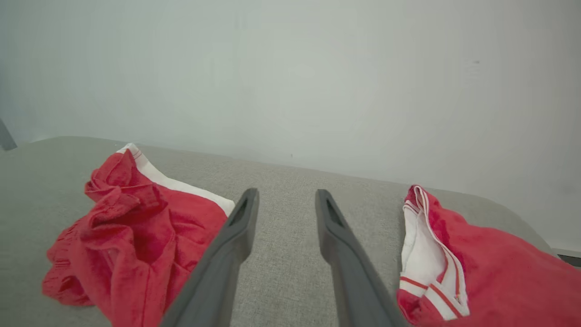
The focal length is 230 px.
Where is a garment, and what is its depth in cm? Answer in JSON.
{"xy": [124, 255], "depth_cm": 16.9}
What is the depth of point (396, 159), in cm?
61.2
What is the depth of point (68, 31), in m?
0.662
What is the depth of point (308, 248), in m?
0.249
